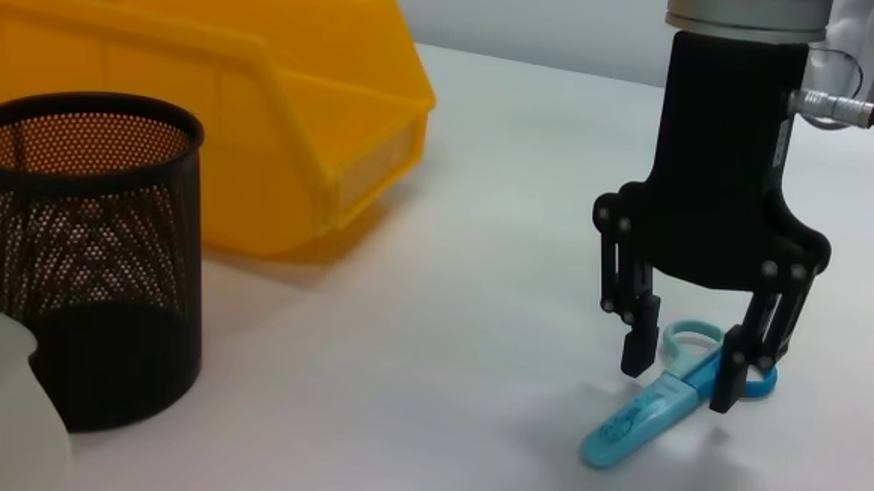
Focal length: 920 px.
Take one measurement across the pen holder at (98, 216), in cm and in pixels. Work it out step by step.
True size ≈ 12.9 cm
Edge pixels: (100, 94), (100, 428)
Size in the image = 428 − 94 = 334 px
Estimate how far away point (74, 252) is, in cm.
31.2
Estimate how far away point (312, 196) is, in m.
0.429
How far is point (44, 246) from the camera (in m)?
0.309
